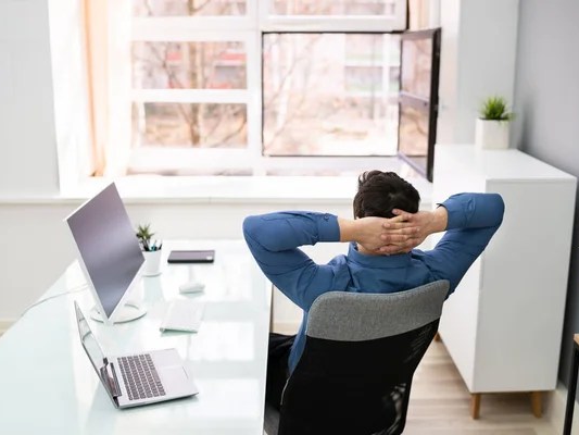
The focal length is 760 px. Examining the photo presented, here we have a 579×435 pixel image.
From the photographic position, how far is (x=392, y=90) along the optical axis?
4.59 m

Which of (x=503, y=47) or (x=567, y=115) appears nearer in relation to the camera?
(x=567, y=115)

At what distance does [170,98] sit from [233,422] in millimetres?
3056

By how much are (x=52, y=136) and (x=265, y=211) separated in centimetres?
117

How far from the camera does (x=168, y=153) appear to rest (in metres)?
4.60

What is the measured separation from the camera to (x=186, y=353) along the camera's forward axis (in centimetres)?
217

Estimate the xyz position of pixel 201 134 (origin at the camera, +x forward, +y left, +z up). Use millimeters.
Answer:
(4606, 535, 505)

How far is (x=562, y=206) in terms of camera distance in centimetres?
287

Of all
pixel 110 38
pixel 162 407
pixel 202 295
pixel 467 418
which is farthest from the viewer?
pixel 110 38

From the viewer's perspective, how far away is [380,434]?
2049 mm

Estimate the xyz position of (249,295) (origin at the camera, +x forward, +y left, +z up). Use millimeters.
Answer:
(2645, 140, -271)

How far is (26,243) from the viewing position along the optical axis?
4.03 metres

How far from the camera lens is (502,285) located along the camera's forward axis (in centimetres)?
297

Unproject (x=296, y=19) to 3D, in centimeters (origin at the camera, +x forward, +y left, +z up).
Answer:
(439, -4, 115)

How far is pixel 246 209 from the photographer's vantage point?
3998 mm

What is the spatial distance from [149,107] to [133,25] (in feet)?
1.58

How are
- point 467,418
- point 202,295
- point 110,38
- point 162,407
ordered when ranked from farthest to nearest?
1. point 110,38
2. point 467,418
3. point 202,295
4. point 162,407

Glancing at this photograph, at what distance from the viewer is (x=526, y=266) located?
116 inches

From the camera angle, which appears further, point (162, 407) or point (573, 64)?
point (573, 64)

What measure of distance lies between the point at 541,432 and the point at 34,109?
284 cm

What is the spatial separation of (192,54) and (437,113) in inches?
60.0

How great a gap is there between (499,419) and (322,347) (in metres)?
1.69

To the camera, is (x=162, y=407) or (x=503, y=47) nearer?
(x=162, y=407)
